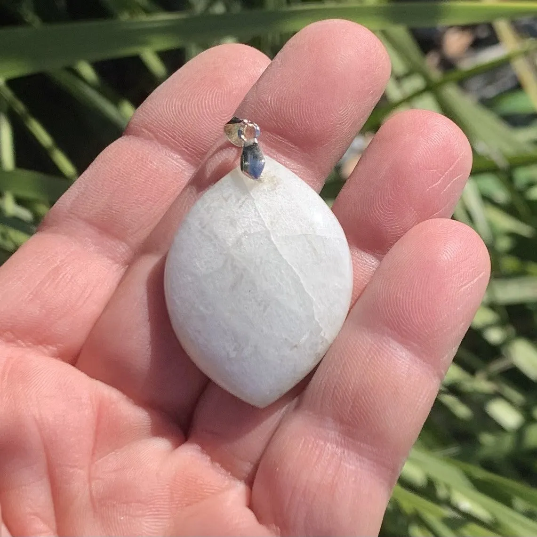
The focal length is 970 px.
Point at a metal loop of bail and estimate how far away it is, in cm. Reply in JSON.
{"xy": [248, 145], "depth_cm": 16.1}
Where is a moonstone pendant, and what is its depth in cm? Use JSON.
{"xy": [259, 281], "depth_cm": 16.0}
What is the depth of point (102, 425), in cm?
15.7
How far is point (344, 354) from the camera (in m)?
0.158
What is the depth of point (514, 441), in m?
0.197
